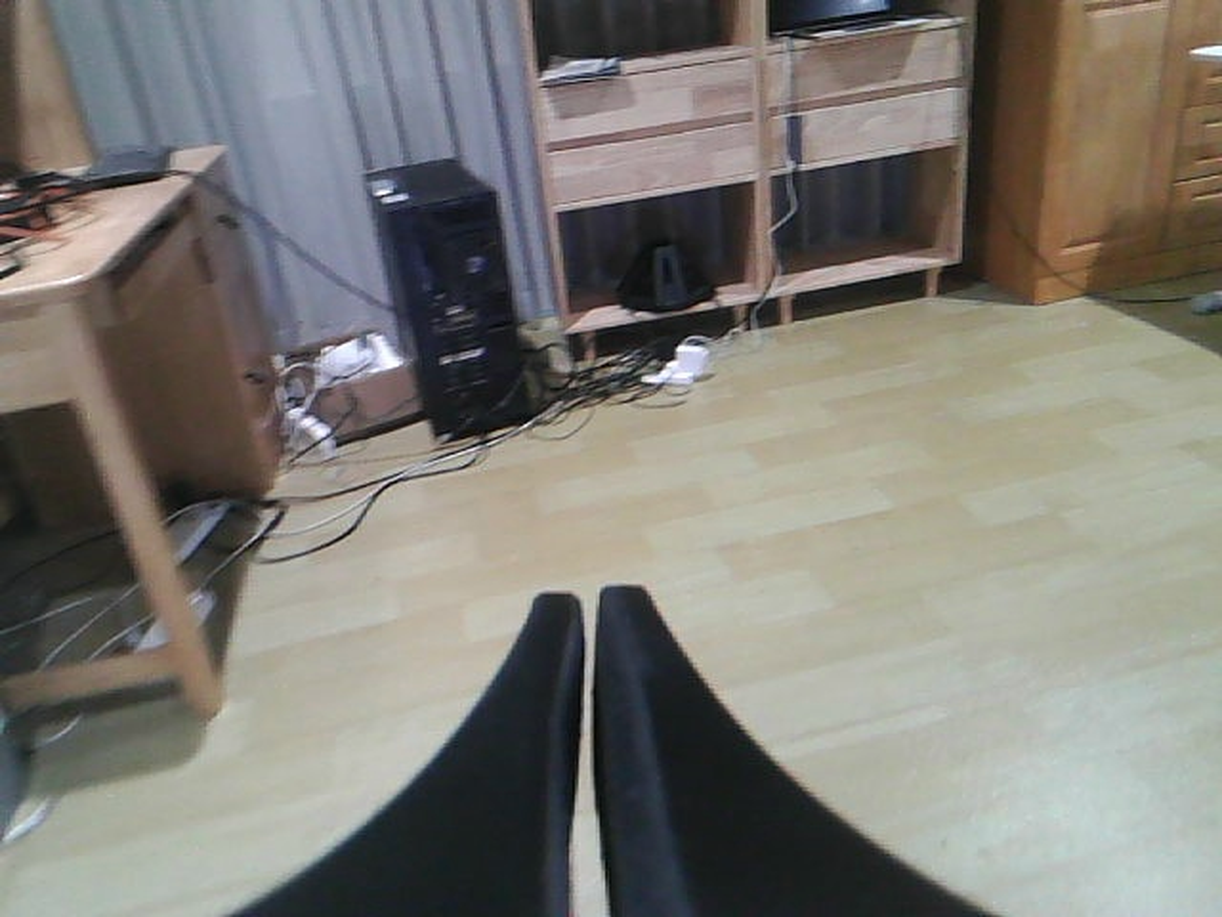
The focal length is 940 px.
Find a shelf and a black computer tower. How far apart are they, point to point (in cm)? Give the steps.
Shelf: at (659, 161), depth ≈ 246.3 cm
Black computer tower: at (449, 287), depth ≈ 217.1 cm
Offset in the image plane ≈ 62.3 cm
Depth offset = 246.3 - 217.1 = 29.2 cm
Distance = √(offset in the image plane² + depth offset²) = √(62.3² + 29.2²) = 68.8 cm
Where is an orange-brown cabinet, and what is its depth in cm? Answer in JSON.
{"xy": [1089, 155], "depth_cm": 250.4}
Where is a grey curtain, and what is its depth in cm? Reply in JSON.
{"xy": [289, 115], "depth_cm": 262.2}
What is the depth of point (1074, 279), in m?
2.652
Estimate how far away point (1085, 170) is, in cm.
252.0
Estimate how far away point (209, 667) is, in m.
1.513
